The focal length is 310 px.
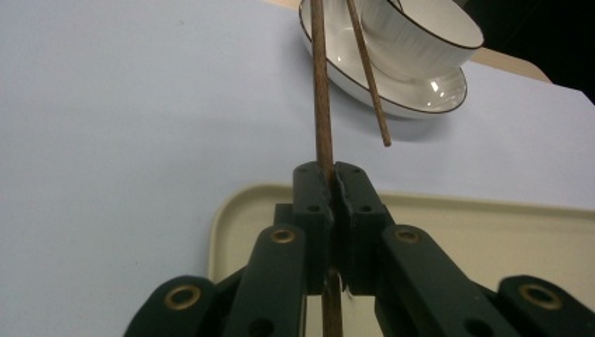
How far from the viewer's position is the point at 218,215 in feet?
0.510

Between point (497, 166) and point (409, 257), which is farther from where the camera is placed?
point (497, 166)

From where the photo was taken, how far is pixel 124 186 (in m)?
0.163

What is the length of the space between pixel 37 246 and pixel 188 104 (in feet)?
0.383

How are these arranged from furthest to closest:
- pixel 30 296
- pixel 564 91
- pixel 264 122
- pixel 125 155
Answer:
1. pixel 564 91
2. pixel 264 122
3. pixel 125 155
4. pixel 30 296

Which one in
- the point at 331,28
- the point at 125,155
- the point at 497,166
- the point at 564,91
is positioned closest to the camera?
the point at 125,155

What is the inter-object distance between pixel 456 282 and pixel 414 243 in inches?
0.52

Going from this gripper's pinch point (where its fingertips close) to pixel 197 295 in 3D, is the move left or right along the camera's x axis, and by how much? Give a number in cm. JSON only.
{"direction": "left", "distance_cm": 2.8}

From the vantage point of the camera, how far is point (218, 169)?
0.189 meters

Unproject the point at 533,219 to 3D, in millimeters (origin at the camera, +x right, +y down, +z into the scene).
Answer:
(203, 44, 260)

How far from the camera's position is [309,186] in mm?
89

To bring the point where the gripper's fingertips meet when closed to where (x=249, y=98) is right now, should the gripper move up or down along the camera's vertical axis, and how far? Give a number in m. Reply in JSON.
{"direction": "up", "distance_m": 0.061}

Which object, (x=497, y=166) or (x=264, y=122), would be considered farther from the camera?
(x=497, y=166)

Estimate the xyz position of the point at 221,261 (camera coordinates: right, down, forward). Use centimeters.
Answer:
(-3.8, 4.7, 15.2)

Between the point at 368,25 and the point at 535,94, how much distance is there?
316mm

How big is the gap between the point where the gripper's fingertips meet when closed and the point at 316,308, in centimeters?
7.7

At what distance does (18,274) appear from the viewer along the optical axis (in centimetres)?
12.8

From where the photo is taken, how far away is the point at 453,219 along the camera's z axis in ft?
0.747

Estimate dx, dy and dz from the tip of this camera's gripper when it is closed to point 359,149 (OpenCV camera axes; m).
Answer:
(0.040, -0.023, 0.130)

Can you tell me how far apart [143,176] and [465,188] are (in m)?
0.247

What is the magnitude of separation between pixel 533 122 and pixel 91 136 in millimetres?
461

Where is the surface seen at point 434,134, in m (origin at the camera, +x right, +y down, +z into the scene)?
(0.131, -0.033, 0.290)

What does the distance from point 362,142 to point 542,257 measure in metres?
0.167

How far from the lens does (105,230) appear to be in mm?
148

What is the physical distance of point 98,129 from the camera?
177mm

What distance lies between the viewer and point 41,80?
0.182m

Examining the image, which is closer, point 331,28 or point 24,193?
point 24,193
